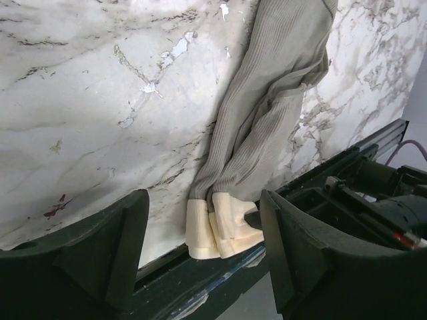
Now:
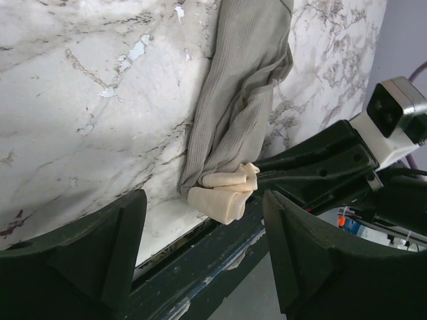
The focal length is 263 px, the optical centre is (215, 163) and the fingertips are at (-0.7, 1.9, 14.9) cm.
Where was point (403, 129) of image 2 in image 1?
out of view
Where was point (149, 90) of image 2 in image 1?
[188, 86]
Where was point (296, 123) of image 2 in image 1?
[330, 126]
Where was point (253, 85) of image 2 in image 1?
[281, 88]
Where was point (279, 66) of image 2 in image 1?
[312, 71]
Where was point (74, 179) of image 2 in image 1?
[112, 169]
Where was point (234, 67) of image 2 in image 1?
[266, 67]
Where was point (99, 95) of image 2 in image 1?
[141, 90]
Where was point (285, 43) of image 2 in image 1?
[322, 49]
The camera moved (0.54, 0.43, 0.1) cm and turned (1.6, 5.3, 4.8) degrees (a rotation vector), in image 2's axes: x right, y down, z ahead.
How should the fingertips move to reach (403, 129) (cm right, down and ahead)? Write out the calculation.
Same point in image 1: out of view, so can't triangulate
Estimated depth ≈ 23.0 cm
Right of the camera ≈ 16.7 cm
Down from the camera ≈ -3.0 cm
Offset = (right, down, depth) - fingertips = (16.7, -3.0, 23.0) - (-0.7, 1.9, 14.9) = (17.4, -4.9, 8.1) cm
Would closing now pinch that exact spot? no
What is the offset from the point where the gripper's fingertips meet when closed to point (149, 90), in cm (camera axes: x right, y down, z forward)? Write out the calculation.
Same point in image 1: (188, 86)
Lens distortion: small
With the camera's turn undone = (188, 86) rotated by (-1.6, -5.3, -4.8) degrees = (157, 96)
Disparity in x = 157 - 149 = 8 px, too small to triangulate
Estimated depth ≈ 16.6 cm
Right of the camera = (x - centre x) * depth / focal length = (149 - 215) * 16.6 / 263 = -4.2 cm
Down from the camera = (y - centre y) * depth / focal length = (90 - 163) * 16.6 / 263 = -4.6 cm
Offset = (right, down, depth) - fingertips = (-4.2, -4.6, 16.6) - (-0.7, 1.9, 14.9) = (-3.5, -6.5, 1.7) cm
Would closing now pinch that exact spot? no
